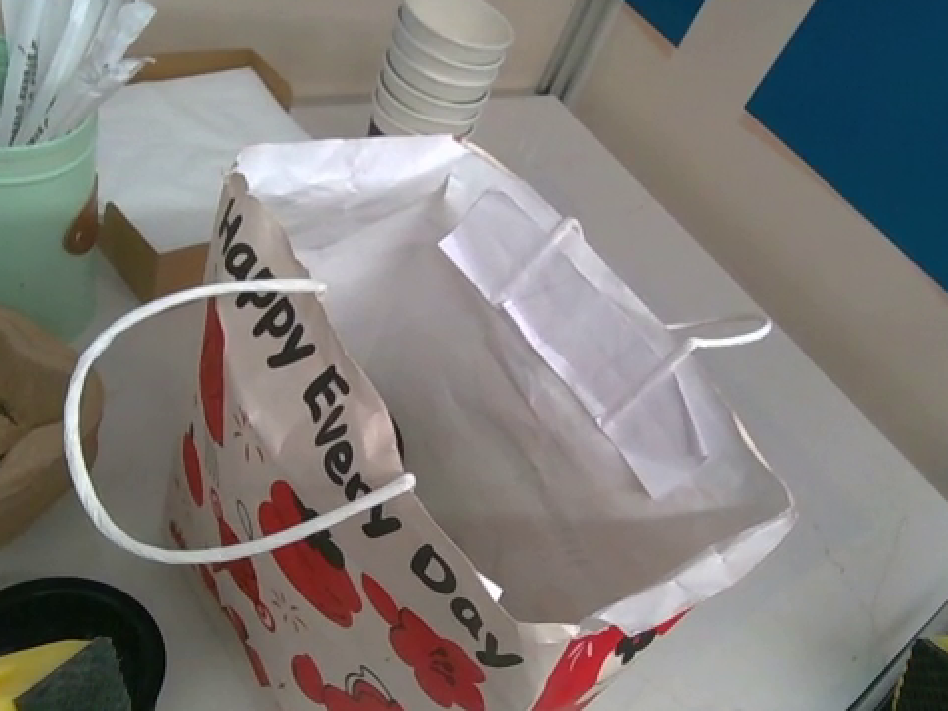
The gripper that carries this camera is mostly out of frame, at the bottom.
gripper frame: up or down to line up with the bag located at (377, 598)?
The gripper should go down.

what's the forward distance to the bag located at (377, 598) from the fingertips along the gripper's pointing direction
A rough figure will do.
Estimated 13 cm.

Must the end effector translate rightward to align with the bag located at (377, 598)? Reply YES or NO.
NO

